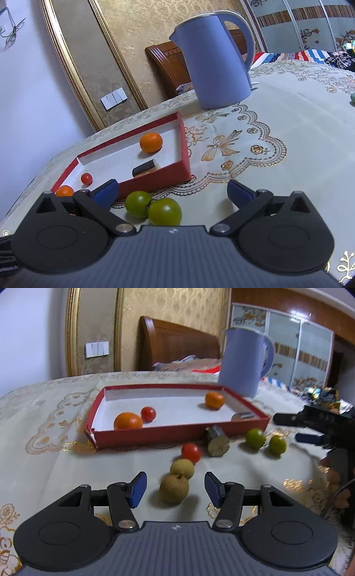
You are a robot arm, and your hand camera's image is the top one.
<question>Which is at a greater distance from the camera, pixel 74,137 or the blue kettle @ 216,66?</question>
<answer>pixel 74,137</answer>
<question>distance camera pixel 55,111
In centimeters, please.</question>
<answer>89.6 centimeters</answer>
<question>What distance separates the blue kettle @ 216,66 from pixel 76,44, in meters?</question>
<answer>1.017 meters</answer>
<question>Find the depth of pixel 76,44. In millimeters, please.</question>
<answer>837 millimeters</answer>
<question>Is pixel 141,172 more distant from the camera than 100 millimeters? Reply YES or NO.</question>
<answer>YES</answer>
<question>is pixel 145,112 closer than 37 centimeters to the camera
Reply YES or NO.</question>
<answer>NO</answer>
